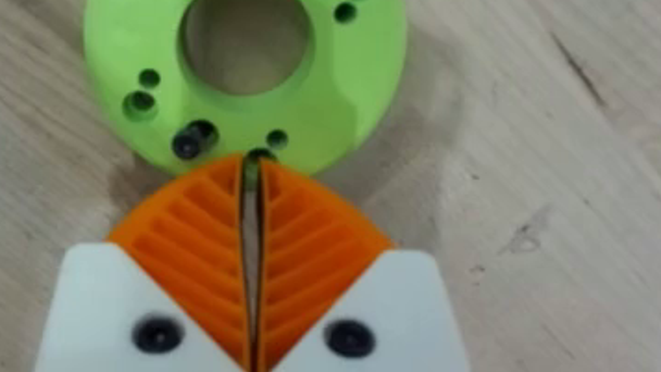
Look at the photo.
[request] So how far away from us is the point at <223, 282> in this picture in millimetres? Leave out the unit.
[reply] 158
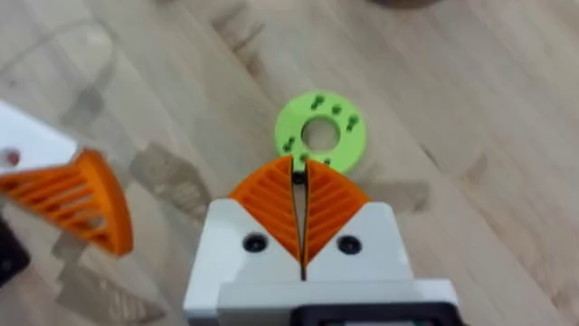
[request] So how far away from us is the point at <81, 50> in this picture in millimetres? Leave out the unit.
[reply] 347
